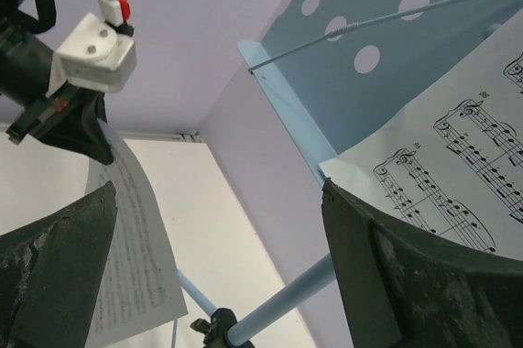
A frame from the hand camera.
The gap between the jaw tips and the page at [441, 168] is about 12.1 centimeters.
